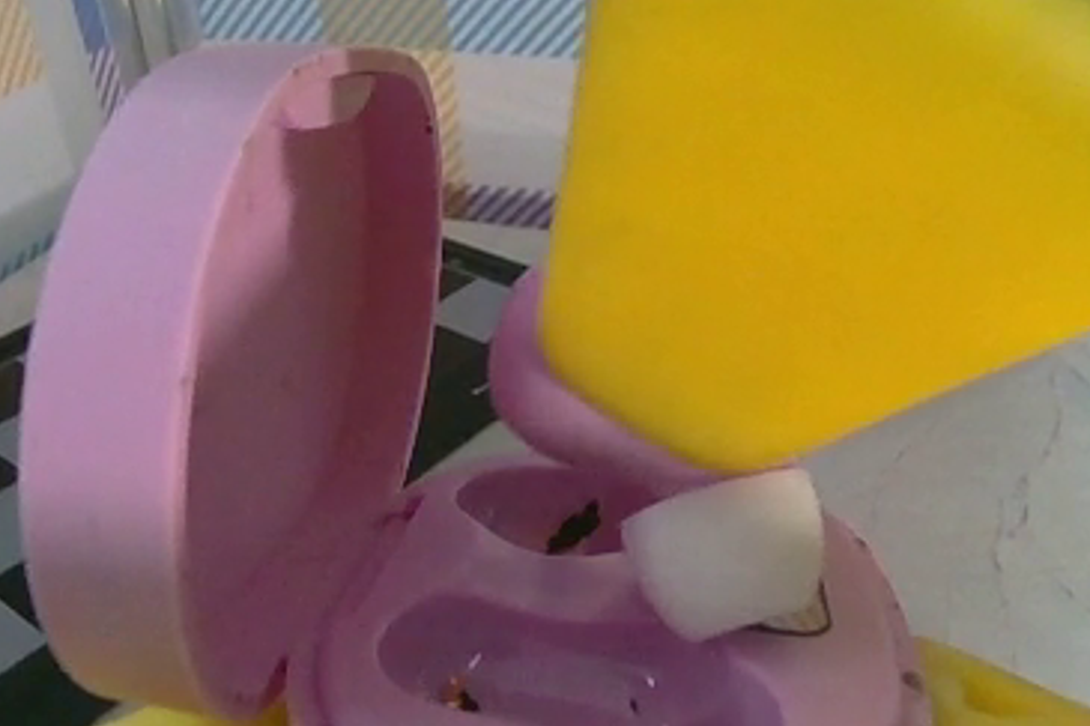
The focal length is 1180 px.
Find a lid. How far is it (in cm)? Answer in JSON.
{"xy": [234, 383], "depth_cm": 7.2}
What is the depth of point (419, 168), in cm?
9.4
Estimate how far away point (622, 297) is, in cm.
6.1
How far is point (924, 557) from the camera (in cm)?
42.6
